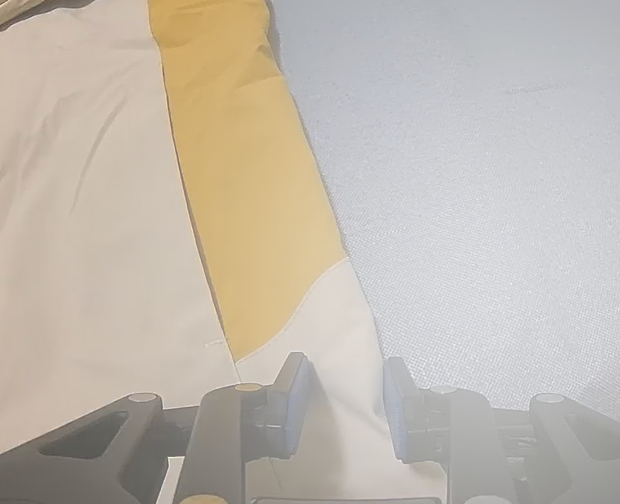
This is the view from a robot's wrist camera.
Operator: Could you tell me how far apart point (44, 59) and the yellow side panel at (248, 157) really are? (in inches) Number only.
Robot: 7.5
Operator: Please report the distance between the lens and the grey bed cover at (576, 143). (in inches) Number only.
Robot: 8.5
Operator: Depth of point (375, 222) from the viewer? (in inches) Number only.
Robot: 7.9
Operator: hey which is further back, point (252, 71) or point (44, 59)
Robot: point (44, 59)
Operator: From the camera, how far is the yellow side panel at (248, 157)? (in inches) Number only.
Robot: 8.1
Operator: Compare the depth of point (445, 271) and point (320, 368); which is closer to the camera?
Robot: point (320, 368)
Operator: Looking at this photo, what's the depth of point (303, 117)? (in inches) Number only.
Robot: 9.5
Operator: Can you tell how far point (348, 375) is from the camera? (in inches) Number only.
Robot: 5.5
